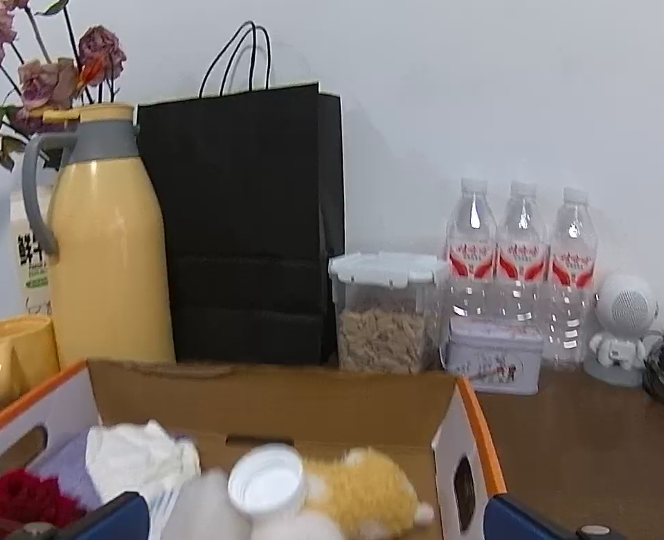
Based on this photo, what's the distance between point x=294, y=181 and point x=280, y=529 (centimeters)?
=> Roughly 41.0 cm.
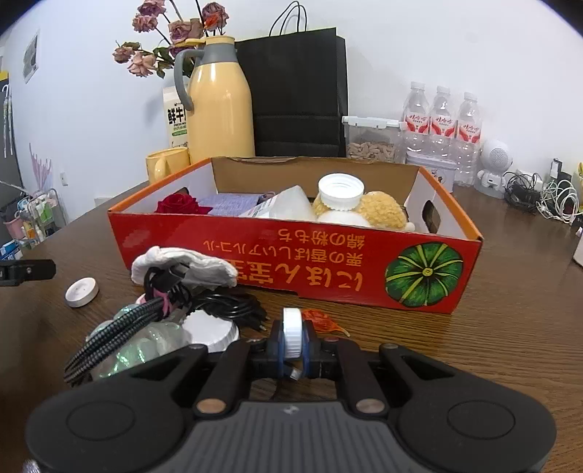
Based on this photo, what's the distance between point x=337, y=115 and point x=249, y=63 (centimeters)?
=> Roughly 25.0 cm.
